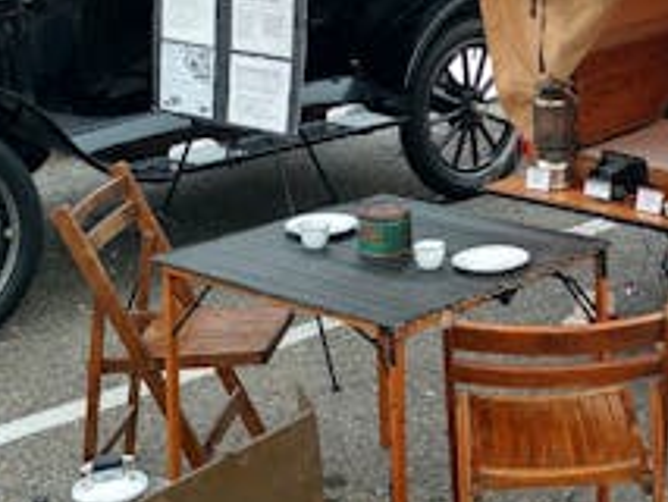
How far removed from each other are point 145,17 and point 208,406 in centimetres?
228

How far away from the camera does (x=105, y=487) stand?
11.0 feet

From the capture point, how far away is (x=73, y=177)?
28.1ft

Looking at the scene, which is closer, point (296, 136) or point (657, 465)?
point (657, 465)

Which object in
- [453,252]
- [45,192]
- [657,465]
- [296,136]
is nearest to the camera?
[657,465]

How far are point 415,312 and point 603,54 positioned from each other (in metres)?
2.24

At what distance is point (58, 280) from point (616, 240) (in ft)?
7.80

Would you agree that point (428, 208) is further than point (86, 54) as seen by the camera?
No

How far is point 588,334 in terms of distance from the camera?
3562 millimetres

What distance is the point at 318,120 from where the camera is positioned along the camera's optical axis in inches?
294

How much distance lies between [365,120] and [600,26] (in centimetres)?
198

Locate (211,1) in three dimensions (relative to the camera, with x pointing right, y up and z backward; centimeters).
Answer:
(-50, 103, -672)

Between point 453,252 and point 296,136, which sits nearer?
point 453,252

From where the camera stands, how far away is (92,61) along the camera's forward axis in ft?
23.4

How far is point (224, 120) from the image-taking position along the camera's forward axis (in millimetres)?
6801

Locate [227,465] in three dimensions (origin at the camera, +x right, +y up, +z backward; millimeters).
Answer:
(-196, -405, -3135)

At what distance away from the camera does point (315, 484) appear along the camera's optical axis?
335 cm

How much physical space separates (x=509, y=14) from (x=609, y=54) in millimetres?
427

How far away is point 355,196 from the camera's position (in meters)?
7.95

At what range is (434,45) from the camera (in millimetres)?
7572

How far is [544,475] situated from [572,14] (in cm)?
238

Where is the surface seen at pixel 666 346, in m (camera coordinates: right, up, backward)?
(0.74, -0.22, -3.56)

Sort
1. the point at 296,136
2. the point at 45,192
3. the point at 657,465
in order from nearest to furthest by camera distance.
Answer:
the point at 657,465 < the point at 296,136 < the point at 45,192
